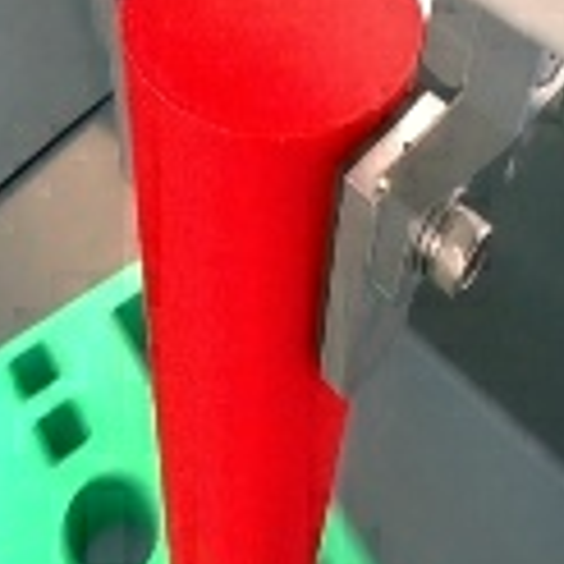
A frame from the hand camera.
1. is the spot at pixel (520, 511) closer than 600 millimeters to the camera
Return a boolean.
True
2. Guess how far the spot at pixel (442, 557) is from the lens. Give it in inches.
Around 17.4 inches.
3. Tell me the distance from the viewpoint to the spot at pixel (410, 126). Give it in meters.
Around 0.109 meters.
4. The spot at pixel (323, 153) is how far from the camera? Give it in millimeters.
It's roughly 111 millimeters from the lens.
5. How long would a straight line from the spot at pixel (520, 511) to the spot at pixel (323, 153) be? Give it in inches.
About 15.8 inches.
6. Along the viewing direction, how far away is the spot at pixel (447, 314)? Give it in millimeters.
The depth is 500 millimeters.
